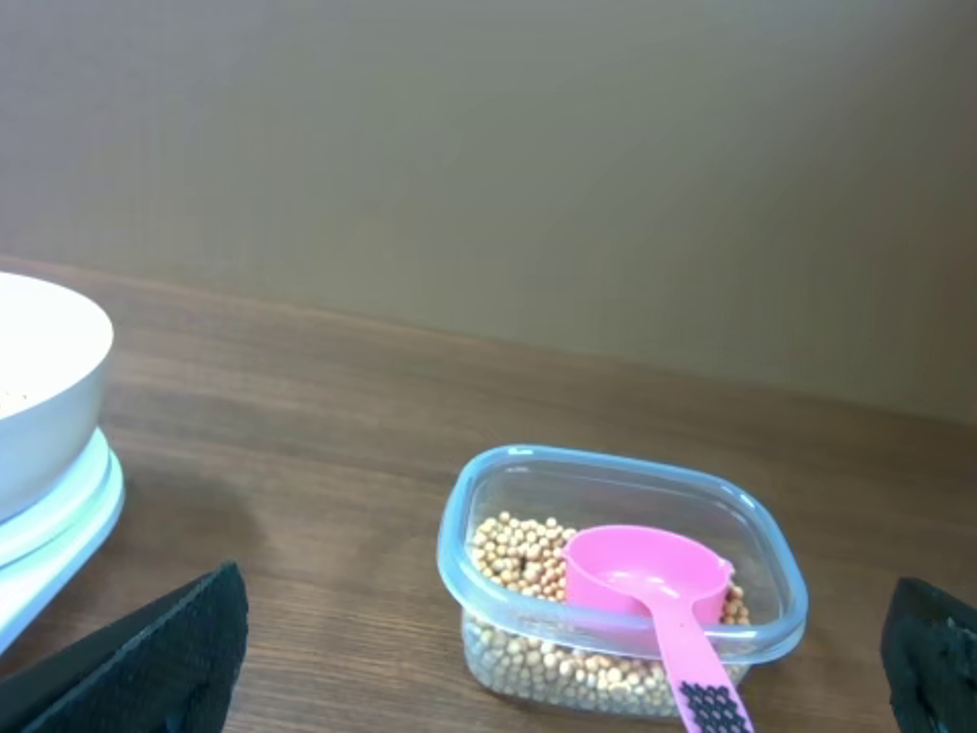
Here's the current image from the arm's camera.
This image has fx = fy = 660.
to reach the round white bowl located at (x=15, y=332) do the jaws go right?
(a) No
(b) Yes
a
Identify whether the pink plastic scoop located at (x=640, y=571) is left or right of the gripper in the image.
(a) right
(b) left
a
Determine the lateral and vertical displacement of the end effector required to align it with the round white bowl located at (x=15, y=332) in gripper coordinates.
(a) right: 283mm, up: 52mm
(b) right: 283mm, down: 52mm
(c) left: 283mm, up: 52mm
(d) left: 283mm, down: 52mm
d
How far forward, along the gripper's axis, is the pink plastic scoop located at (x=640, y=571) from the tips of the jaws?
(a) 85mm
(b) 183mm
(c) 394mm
b
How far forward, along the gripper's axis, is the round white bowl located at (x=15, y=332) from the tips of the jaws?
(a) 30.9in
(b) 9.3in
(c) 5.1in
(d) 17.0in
b
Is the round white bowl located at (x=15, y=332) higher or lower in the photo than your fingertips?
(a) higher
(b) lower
a
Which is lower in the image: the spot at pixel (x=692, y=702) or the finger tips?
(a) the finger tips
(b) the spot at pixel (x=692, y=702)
b
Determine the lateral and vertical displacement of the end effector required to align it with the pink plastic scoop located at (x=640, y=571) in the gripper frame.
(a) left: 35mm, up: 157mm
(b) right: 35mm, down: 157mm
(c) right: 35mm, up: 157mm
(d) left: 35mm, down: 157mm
b
